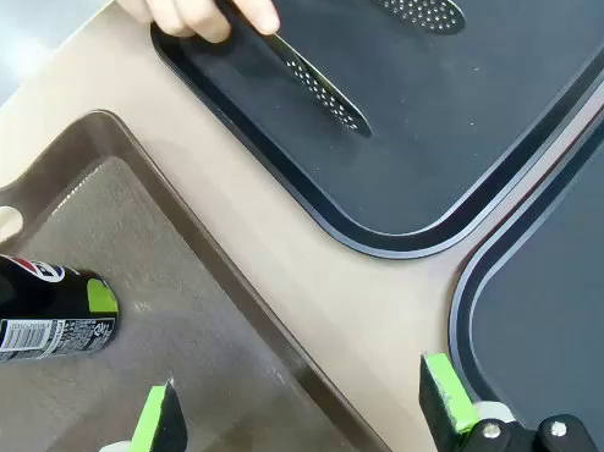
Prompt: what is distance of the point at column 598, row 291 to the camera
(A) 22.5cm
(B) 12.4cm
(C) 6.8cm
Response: (A) 22.5cm

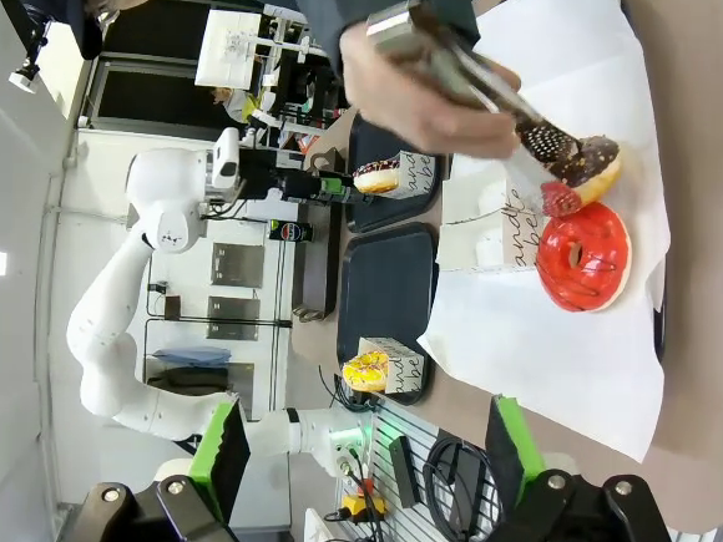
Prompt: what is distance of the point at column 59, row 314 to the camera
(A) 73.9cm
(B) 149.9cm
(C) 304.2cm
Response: (C) 304.2cm

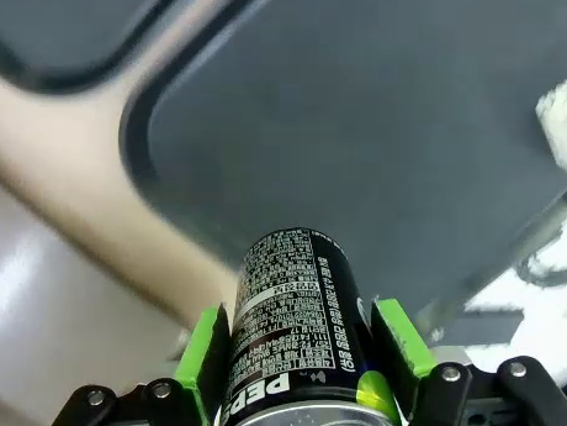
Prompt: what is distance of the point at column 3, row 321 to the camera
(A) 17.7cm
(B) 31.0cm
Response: (B) 31.0cm

